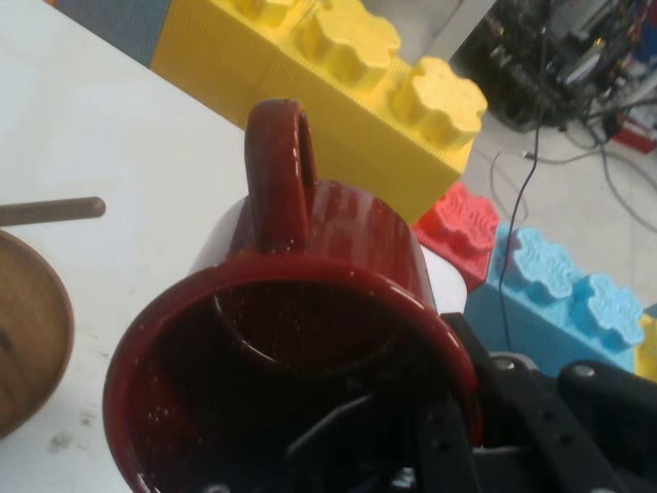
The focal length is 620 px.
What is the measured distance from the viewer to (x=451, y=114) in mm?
837

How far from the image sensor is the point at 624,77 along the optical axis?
6.735 ft

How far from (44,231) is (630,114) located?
2.192 meters

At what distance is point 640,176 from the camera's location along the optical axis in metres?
2.107

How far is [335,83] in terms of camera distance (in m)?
0.828

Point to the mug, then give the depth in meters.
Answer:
(298, 359), 0.200 meters

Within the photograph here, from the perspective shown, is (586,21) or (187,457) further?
(586,21)

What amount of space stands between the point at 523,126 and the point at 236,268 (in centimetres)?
190.2

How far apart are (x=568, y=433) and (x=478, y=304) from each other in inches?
35.47

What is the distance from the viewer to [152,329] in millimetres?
129

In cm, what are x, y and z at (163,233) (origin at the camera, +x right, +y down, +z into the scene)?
(-12.8, -0.9, 48.0)

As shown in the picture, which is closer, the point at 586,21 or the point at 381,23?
the point at 381,23

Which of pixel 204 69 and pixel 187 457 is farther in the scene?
pixel 204 69

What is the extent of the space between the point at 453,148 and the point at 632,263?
1175 mm

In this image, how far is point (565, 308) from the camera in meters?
0.996

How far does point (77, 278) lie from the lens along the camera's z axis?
0.429 metres

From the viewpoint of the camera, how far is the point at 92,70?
0.532 m

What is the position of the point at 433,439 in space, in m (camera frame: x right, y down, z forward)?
(0.018, 0.034, 0.109)
